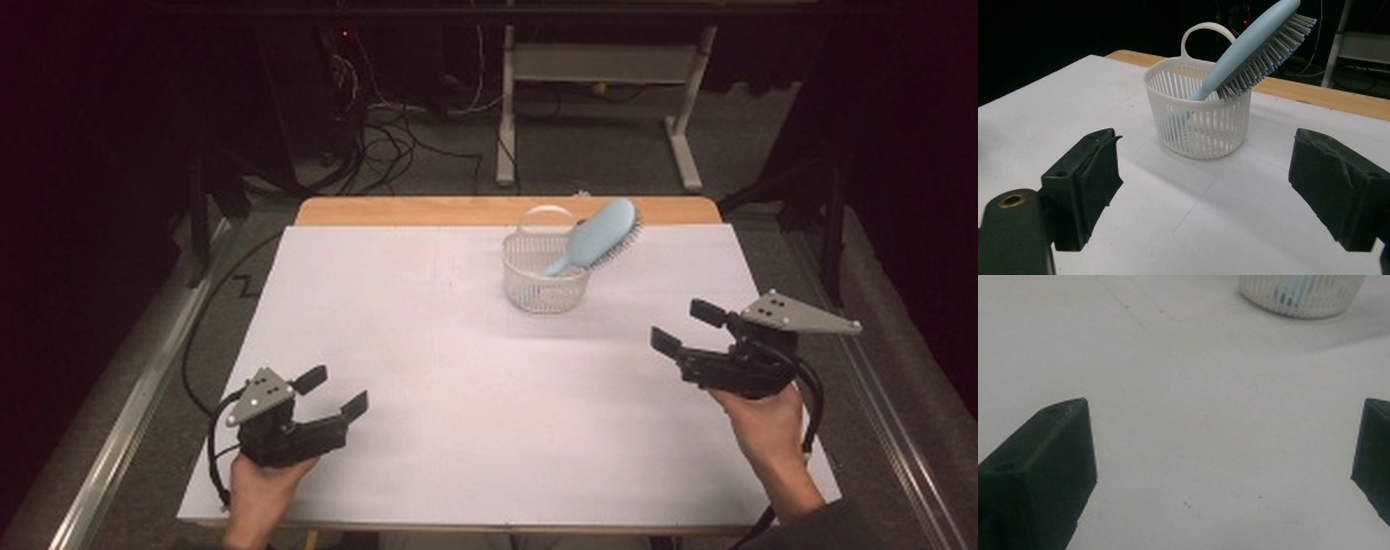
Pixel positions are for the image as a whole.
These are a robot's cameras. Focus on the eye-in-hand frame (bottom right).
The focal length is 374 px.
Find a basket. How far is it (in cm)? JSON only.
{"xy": [1310, 279], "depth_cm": 32.9}
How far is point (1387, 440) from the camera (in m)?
0.093
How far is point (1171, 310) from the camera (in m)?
0.336
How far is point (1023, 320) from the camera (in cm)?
28.5
